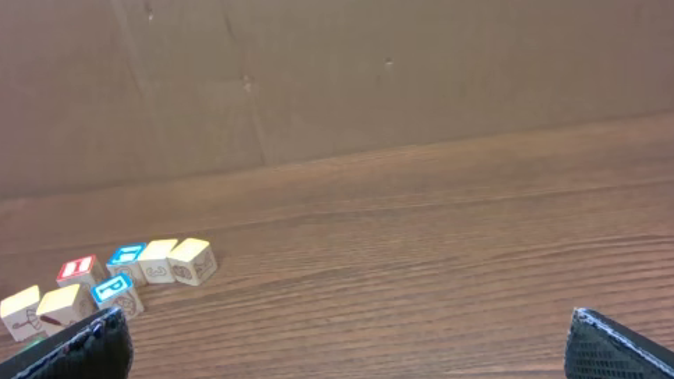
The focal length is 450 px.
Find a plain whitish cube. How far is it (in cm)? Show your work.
Location: (116, 290)
Endpoints: (108, 281), (128, 319)
Size in the image = √((128 - 108)² + (319 - 281)²) = 43 px
True size ≈ 3.8 cm
Distance = focal length · true size / size in the image = 450 · 3.8 / 43 = 39.8 cm
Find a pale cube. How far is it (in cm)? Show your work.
Location: (152, 258)
Endpoints: (158, 240), (158, 283)
Size in the image = 283 - 240 = 43 px
True size ≈ 4.1 cm
Distance = focal length · true size / size in the image = 450 · 4.1 / 43 = 42.9 cm
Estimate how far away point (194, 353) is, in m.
0.35
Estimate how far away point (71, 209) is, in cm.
63.1
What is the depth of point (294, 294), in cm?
39.1
